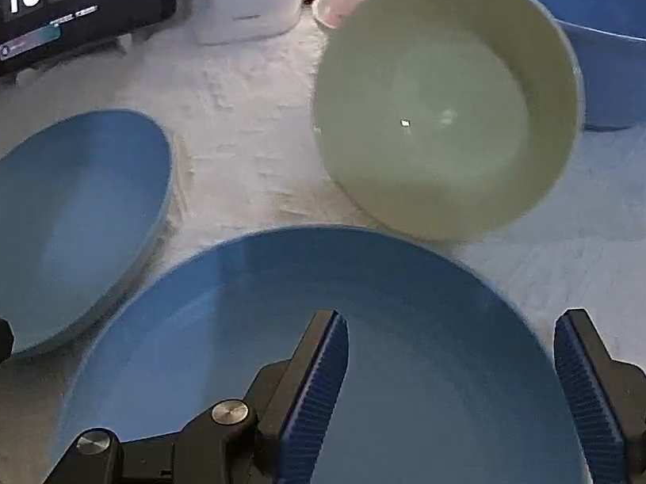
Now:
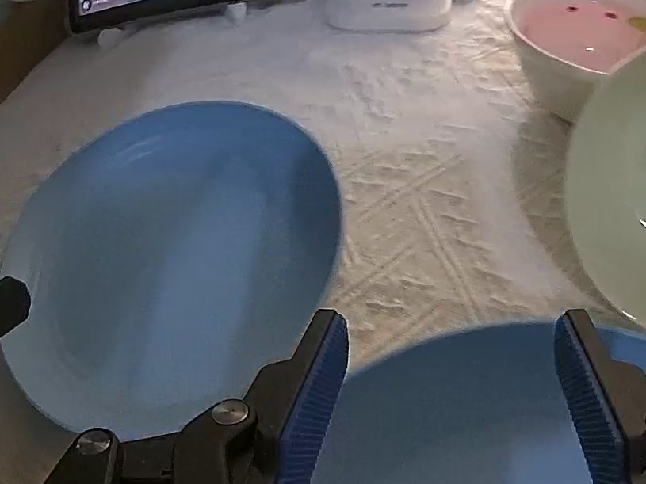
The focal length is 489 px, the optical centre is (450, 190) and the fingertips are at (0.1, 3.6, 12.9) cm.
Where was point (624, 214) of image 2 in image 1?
[398, 150]
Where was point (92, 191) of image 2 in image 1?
[5, 197]
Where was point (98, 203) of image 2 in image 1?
[9, 206]
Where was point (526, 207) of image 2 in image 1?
[329, 158]
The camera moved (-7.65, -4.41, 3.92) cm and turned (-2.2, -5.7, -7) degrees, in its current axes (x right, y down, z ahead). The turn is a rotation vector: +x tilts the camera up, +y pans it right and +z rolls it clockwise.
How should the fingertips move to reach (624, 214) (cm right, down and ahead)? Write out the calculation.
Match in image 1: (398, 150)
Lens distortion: small
Without the rotation = (398, 150) rotated by (2.2, 5.7, 7) degrees = (453, 128)
Parallax in x = 453 - 624 = -171 px
Pixels from centre = 453 - 450 = 3 px
Depth = (focal length * move right - pixels from centre * move ahead) / parallax = (489 * (-7.65) - 3 * 3.92) / (-171) = (-3740.85 - 11.76) / (-171) = -3752.61 / (-171) = 21.9 cm
Right of the camera: about 8.1 cm
Down from the camera: about 1.1 cm
From the fingertips = (right, down, depth) - fingertips = (8.1, 1.1, 21.9) - (0.1, 3.6, 12.9) = (8.0, -2.5, 9.0) cm
Between the fingers? no
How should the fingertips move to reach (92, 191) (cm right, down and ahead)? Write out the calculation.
Match in image 1: (5, 197)
Lens distortion: too large to triangulate
Depth: about 22.4 cm
Right of the camera: about -20.4 cm
Down from the camera: about 0.1 cm
From the fingertips = (right, down, depth) - fingertips = (-20.4, 0.1, 22.4) - (0.1, 3.6, 12.9) = (-20.5, -3.5, 9.5) cm
Between the fingers? no
